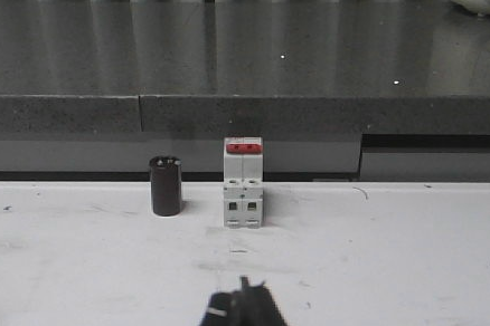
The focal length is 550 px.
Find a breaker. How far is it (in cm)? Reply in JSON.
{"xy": [244, 150], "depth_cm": 49.3}
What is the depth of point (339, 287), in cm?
42.6
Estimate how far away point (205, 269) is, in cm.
44.9
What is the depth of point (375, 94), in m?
0.55
